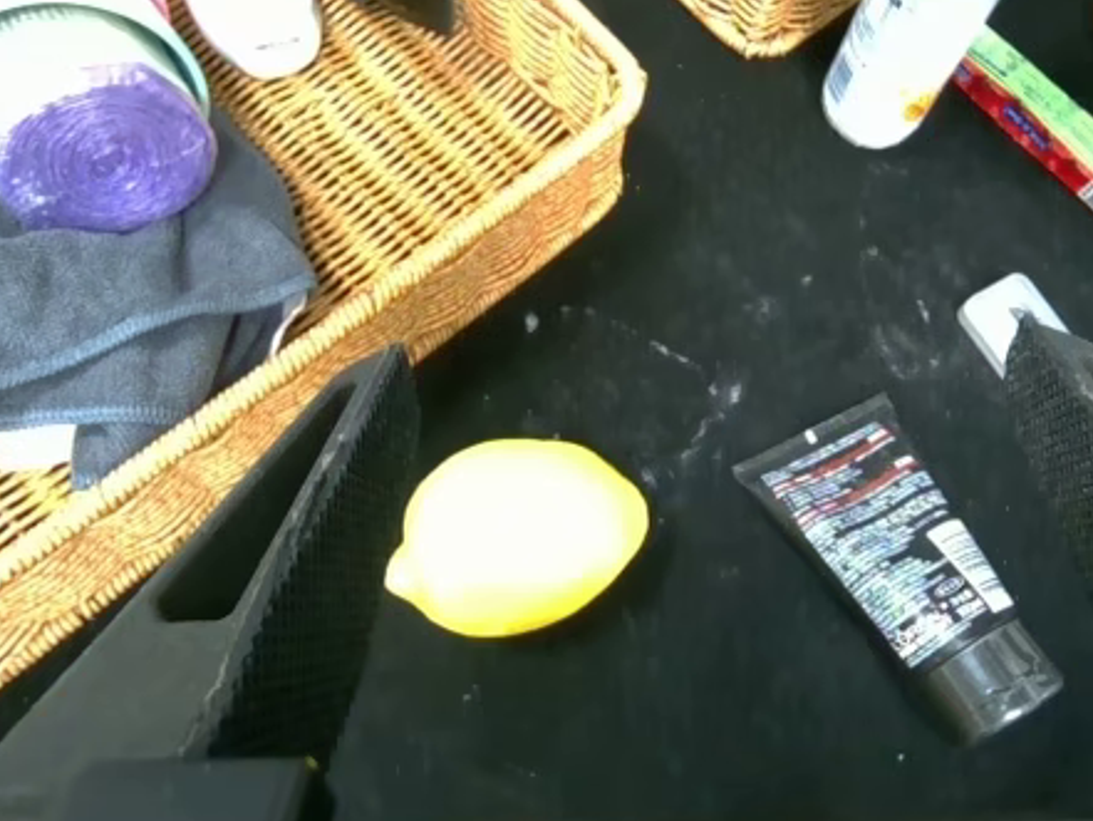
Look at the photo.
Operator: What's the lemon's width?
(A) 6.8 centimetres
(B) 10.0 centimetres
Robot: A
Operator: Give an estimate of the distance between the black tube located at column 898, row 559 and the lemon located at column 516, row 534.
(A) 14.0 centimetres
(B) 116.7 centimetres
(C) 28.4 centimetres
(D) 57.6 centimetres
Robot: A
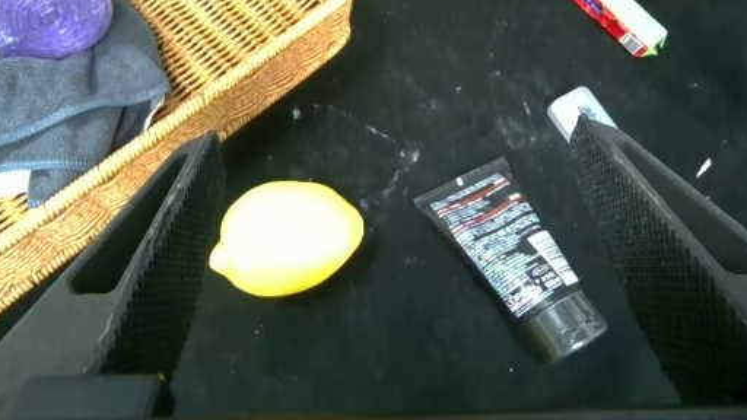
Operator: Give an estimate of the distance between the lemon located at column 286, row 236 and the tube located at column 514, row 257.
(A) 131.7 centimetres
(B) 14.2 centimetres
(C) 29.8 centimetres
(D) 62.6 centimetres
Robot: B
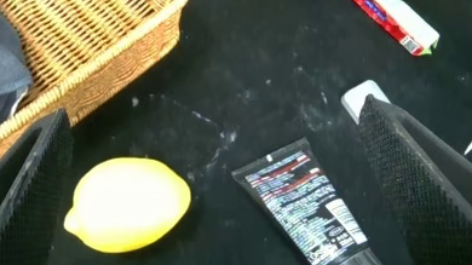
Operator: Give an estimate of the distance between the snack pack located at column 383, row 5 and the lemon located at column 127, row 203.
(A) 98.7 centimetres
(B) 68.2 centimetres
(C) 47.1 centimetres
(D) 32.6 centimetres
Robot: D
